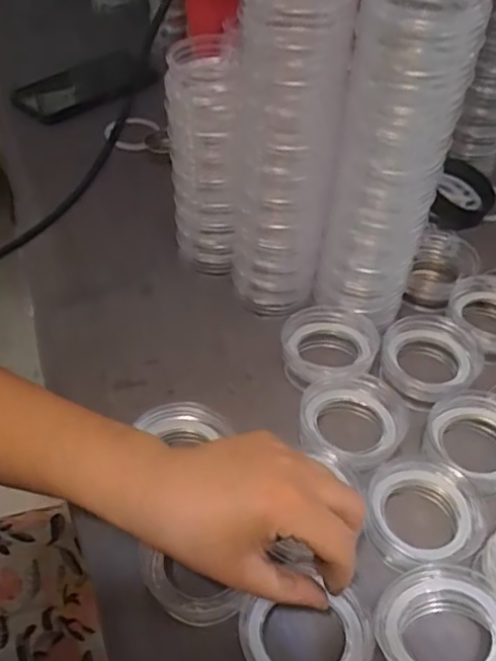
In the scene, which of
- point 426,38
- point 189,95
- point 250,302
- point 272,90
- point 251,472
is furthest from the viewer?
point 250,302

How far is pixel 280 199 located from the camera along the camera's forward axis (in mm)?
430

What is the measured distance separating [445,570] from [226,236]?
0.304 metres

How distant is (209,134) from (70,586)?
0.391 meters

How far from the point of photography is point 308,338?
46.8 centimetres

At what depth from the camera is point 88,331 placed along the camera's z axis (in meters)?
0.484

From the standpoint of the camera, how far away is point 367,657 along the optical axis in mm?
291

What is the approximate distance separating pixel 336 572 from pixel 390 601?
0.062m

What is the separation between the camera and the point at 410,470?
37.3 centimetres

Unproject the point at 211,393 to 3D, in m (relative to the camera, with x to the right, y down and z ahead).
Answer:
(-0.028, 0.049, 0.453)

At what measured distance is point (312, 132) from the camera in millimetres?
408

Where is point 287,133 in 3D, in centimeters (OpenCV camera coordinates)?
(2.4, -12.0, 40.5)

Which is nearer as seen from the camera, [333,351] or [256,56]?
[256,56]

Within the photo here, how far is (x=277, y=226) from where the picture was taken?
1.476ft

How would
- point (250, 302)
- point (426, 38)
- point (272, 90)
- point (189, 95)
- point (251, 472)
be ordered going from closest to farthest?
point (251, 472), point (426, 38), point (272, 90), point (189, 95), point (250, 302)

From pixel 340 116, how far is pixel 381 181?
4.7 centimetres

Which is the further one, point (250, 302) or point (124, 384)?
point (250, 302)

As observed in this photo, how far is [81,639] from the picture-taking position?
510mm

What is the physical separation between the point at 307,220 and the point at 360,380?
0.394 ft

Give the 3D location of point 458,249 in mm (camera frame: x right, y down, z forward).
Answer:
(186, -68, 565)

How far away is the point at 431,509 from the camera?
380 mm

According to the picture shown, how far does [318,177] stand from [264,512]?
0.816 ft

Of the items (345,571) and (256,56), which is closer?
(345,571)
